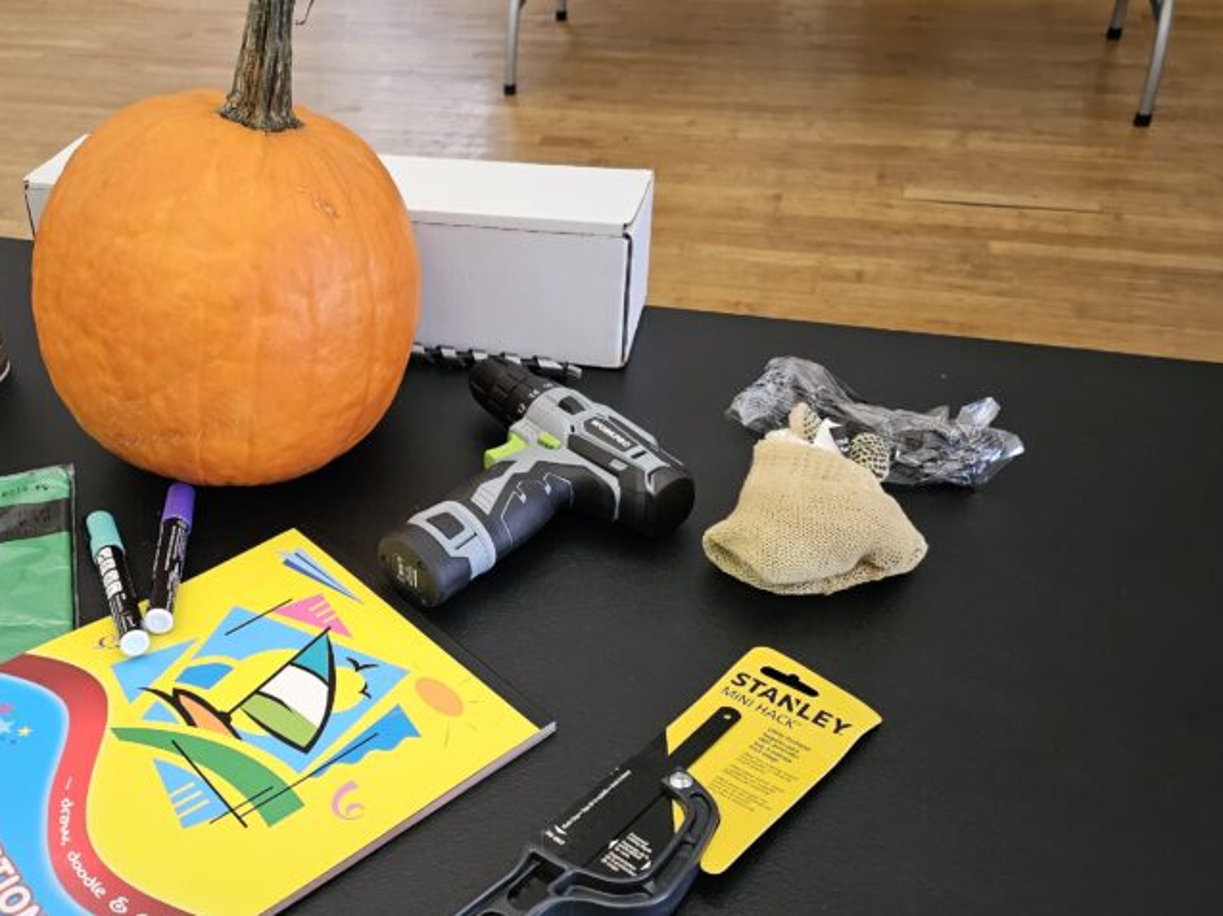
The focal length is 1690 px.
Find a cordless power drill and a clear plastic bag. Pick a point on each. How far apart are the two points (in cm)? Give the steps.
Cordless power drill: pixel (534, 484), depth ≈ 96.8 cm
Clear plastic bag: pixel (901, 429), depth ≈ 102.8 cm
Gap in the image plane ≈ 23.2 cm
Depth gap = 102.8 − 96.8 = 6.0 cm
Distance = √(gap in the image plane² + depth gap²) = √(23.2² + 6.0²) = 24.0 cm
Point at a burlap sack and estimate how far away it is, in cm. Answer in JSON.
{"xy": [811, 523], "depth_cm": 91.9}
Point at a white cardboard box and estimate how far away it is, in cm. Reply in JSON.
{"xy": [513, 250], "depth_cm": 110.4}
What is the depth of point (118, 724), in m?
0.847
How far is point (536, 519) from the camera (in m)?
0.959
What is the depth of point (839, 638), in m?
0.902
